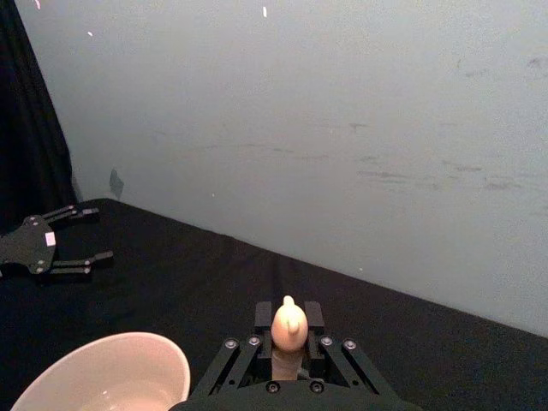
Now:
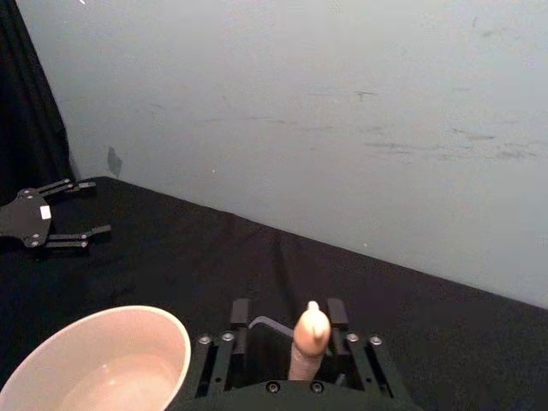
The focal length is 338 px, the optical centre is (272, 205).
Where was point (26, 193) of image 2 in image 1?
[32, 219]
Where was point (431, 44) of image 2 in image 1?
[419, 82]
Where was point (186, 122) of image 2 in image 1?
[187, 148]
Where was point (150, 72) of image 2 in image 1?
[153, 100]
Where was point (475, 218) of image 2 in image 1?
[466, 245]
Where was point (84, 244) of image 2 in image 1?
[87, 270]
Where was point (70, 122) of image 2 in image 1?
[74, 144]
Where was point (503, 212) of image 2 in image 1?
[491, 240]
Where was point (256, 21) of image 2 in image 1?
[255, 56]
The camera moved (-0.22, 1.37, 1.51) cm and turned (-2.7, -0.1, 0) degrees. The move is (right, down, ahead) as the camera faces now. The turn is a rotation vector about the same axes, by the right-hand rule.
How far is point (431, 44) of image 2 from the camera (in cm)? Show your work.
Match in image 1: (419, 82)
Lens distortion: small
With the camera's turn undone = (419, 82) rotated by (2.7, 0.1, 0) degrees = (422, 64)
Shift in y = 64 − 44 = 20 px
Pixels from centre = 64 − 205 = -141 px
Depth = (focal length × move down − pixels from centre × move ahead) / shift = (338 × 1.37 − (-141) × 1.51) / 20 = (463.06 − (-212.91)) / 20 = 675.97 / 20 = 33.8 cm
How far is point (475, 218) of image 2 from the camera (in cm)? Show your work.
Match in image 1: (466, 245)
Lens distortion: small
With the camera's turn undone = (466, 245) rotated by (2.7, 0.1, 0) degrees = (466, 229)
Shift in y = 229 − 218 = 11 px
Pixels from centre = 229 − 205 = 24 px
Depth = (focal length × move down − pixels from centre × move ahead) / shift = (338 × 1.37 − 24 × 1.51) / 11 = (463.06 − 36.24) / 11 = 426.82 / 11 = 38.8 cm
